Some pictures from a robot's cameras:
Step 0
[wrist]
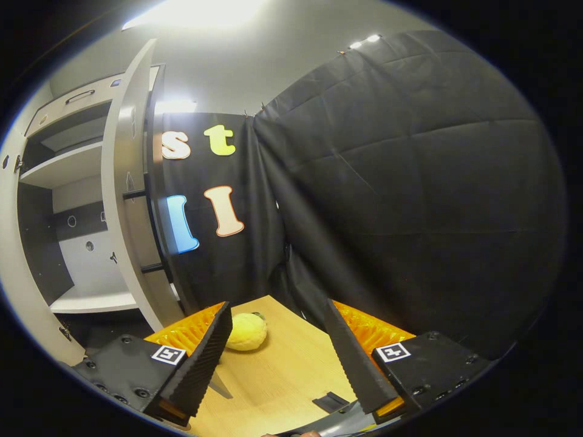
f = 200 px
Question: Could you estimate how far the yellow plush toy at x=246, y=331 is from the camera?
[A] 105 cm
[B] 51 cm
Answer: [B] 51 cm

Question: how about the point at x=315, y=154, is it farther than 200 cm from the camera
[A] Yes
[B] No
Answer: [B] No

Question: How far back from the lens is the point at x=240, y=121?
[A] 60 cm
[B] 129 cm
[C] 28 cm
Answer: [B] 129 cm

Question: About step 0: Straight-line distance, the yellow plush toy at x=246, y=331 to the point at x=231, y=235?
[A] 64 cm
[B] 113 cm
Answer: [A] 64 cm

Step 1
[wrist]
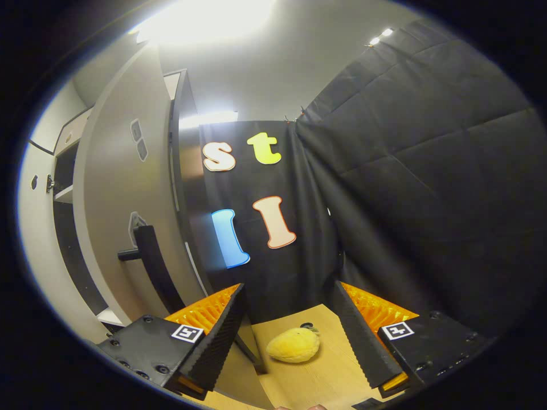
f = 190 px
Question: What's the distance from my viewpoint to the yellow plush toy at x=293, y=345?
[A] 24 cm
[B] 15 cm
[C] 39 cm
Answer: [C] 39 cm

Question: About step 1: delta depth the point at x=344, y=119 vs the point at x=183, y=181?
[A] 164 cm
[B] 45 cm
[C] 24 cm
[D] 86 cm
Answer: [B] 45 cm

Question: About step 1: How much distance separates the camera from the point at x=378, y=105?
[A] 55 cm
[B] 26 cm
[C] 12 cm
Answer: [A] 55 cm

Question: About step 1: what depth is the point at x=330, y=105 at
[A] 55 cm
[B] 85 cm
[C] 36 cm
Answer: [B] 85 cm

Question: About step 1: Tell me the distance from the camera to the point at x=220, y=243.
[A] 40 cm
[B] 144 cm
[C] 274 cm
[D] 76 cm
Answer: [D] 76 cm

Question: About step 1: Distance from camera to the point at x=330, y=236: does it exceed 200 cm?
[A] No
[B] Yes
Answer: [A] No

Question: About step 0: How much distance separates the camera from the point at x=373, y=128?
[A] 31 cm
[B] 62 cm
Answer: [B] 62 cm

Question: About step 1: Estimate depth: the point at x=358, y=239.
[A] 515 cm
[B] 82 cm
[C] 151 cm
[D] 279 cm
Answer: [B] 82 cm

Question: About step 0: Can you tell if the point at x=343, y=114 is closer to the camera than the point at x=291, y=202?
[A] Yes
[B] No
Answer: [A] Yes

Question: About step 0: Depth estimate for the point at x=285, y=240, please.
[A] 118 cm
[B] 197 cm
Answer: [A] 118 cm

